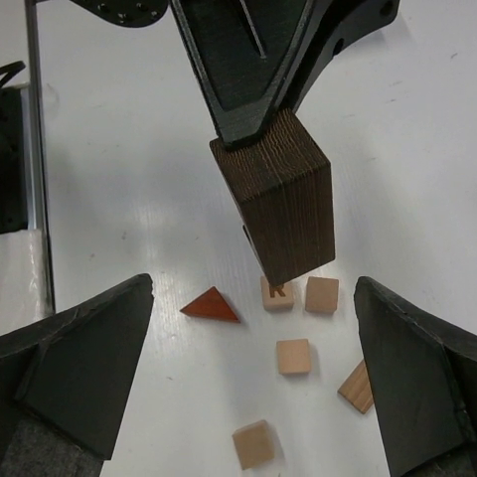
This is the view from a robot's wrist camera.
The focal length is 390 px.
Turn this picture upside down. Is the dark block at (283,194) then on the right or left of the red wedge?
Answer: left
If a robot told to pick up whichever of the dark block at (283,194) or the red wedge is on the left grabbed the wrong one, which did it grab?
Answer: the dark block
Would the dark block at (283,194) need a longer hook than the red wedge to pull it in to the camera?
Answer: no
If depth is the z coordinate along the optical axis, pointing away from the lens, is the depth of the dark block at (283,194) lower than that of the red wedge?
Answer: yes
Which is nearer to bumping into the bottom border of the picture: the dark block at (283,194) or the red wedge?
Answer: the red wedge
